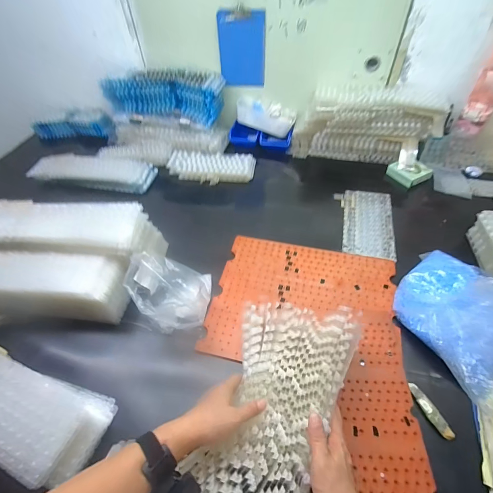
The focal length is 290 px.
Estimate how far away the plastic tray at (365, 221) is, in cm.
89.3
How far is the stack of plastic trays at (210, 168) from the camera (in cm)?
111.1
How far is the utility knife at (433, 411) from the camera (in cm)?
55.5
